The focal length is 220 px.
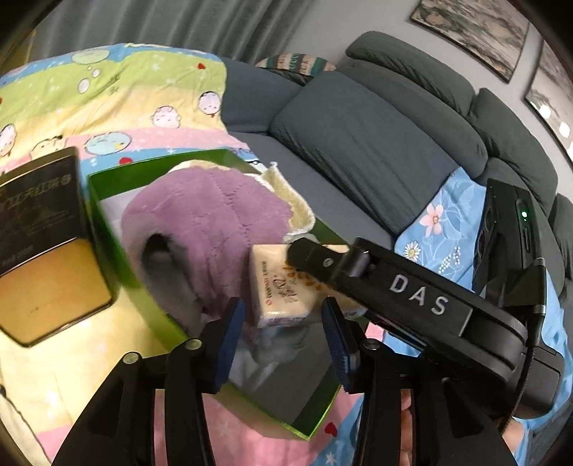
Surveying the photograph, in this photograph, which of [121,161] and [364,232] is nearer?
[121,161]

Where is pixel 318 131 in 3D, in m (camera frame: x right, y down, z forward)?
(0.101, -0.340, 0.593)

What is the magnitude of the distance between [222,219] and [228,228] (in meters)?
0.010

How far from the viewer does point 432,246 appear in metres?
0.506

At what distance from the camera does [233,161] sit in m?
0.285

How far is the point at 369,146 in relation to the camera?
1.796ft

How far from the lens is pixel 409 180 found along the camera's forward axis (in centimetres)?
51.1

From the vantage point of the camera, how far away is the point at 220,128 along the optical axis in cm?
50.8

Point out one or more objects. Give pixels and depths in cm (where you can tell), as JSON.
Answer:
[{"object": "green box", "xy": [107, 229], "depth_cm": 11.9}, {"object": "cartoon quilt", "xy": [118, 97]}, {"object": "purple towel", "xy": [215, 212], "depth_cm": 16.7}, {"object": "dark tin", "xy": [43, 244]}]

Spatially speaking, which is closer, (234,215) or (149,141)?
(234,215)

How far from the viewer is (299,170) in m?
0.570

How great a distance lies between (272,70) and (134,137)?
69.5 cm

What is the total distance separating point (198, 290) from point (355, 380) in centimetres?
12.0

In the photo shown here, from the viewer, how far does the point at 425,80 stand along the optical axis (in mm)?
515

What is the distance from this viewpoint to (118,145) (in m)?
0.286

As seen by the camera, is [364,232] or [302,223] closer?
[302,223]

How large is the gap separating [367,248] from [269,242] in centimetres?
8.6

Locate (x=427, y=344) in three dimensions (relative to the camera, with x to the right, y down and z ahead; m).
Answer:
(0.054, 0.037, 0.064)
